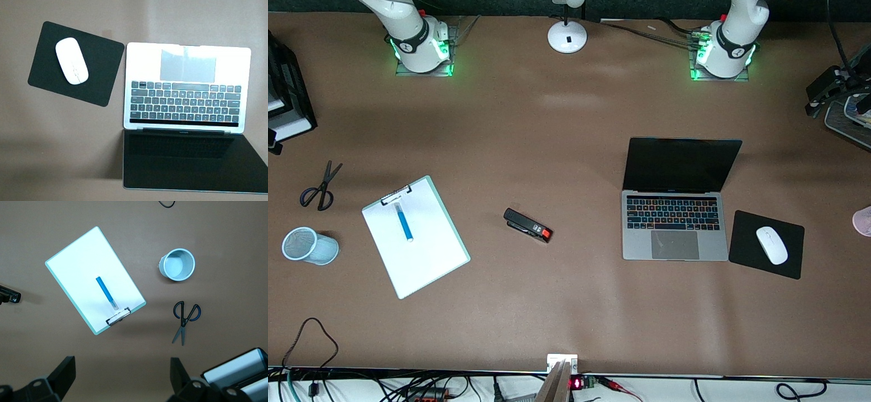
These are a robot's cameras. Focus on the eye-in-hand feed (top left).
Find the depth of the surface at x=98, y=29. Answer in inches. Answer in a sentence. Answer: The surface at x=98, y=29 sits 24.1 in from the camera.
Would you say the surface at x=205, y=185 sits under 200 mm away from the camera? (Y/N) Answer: N.
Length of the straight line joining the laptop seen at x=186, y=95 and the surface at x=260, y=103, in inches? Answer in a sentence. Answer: The distance separating the laptop seen at x=186, y=95 and the surface at x=260, y=103 is roughly 7.4 in.
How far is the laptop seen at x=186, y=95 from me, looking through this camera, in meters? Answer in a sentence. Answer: From the lens, the laptop seen at x=186, y=95 is about 0.626 m away.
